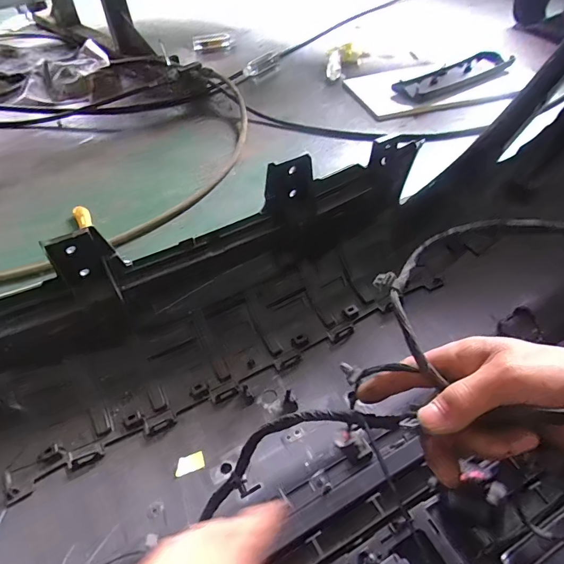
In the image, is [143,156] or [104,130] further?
[104,130]

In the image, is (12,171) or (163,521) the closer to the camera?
(163,521)

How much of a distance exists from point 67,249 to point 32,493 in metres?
0.338

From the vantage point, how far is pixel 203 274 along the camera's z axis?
71.3cm

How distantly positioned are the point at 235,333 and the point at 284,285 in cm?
12.6

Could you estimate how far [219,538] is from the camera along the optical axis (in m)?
0.252

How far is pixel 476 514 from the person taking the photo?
41.3 centimetres

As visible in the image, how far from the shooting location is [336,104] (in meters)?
1.546

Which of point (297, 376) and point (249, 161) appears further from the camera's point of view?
point (249, 161)

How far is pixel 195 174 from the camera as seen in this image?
1.214m

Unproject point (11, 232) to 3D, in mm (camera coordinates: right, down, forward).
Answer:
(-762, -140, 1173)

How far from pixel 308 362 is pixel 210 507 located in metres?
0.315

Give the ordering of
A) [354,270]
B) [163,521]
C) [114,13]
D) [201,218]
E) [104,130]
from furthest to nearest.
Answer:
[114,13]
[104,130]
[201,218]
[354,270]
[163,521]

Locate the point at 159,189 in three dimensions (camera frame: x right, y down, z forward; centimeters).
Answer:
(-34.8, -26.2, 117.7)

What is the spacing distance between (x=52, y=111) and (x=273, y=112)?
87.2cm

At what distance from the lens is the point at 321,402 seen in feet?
2.171

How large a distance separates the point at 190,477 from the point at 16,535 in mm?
222

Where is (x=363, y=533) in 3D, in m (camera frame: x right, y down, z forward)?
(0.102, 0.316, 0.521)

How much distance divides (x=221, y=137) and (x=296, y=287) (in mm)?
777

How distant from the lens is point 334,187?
2.436 ft

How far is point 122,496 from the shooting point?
22.72 inches

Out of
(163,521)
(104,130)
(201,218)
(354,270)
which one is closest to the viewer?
(163,521)

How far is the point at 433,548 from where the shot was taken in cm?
49.5
